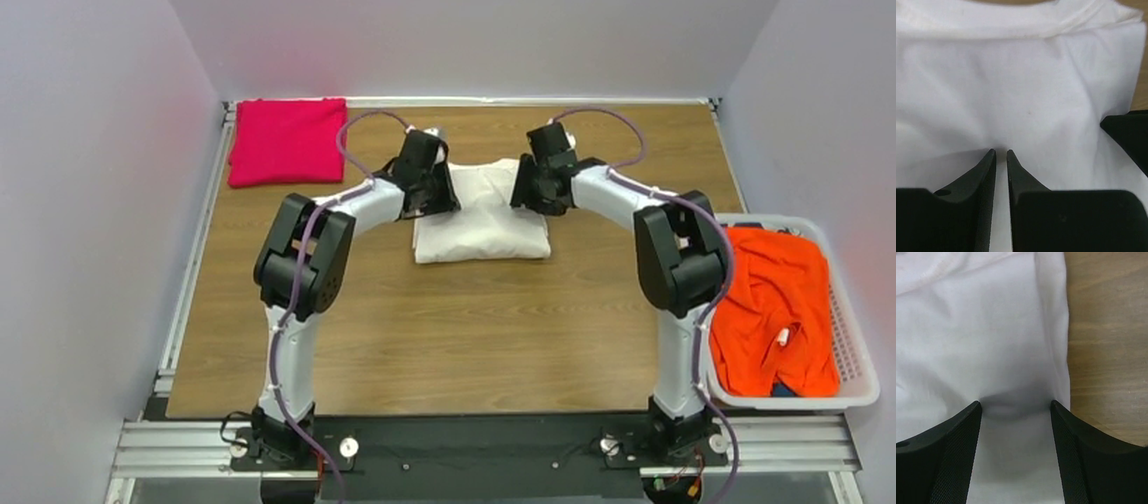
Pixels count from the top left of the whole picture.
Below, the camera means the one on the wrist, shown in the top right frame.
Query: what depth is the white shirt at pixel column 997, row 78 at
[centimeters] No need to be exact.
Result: around 15 centimeters
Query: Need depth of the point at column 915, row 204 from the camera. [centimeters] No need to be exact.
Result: around 3 centimeters
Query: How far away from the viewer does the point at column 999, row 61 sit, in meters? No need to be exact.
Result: around 0.15 meters
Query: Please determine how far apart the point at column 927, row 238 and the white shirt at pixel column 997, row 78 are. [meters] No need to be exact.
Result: around 0.13 meters
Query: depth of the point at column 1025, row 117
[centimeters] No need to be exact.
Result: around 17 centimeters
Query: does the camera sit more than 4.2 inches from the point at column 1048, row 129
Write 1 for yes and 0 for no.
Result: 1
